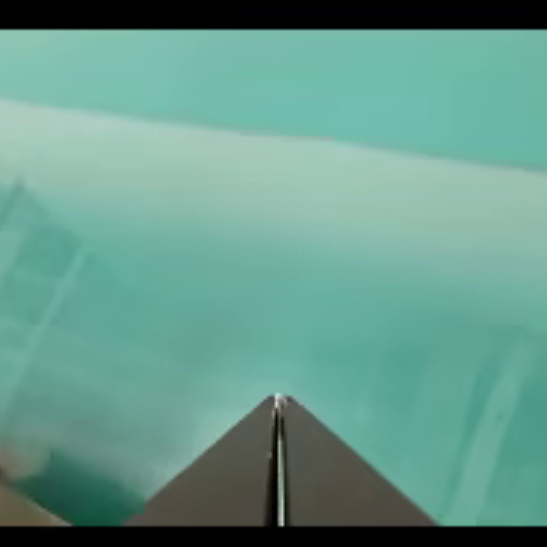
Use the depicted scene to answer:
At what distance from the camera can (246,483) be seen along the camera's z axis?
11.8 centimetres

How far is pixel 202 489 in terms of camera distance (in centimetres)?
11.4

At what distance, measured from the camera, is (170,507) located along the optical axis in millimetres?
107

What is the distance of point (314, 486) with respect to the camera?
0.378ft

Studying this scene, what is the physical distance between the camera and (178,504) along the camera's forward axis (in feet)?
0.355

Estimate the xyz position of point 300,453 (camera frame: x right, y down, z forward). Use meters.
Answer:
(0.005, 0.035, 0.131)

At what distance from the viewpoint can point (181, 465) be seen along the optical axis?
547mm

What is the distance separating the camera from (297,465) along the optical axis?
0.128 metres

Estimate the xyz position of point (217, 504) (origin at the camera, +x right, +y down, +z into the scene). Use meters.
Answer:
(-0.009, 0.037, 0.108)

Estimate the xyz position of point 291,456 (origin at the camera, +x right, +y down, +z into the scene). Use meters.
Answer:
(0.004, 0.037, 0.134)

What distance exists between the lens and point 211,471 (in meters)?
0.121

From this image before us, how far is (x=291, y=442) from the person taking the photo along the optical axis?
0.452ft
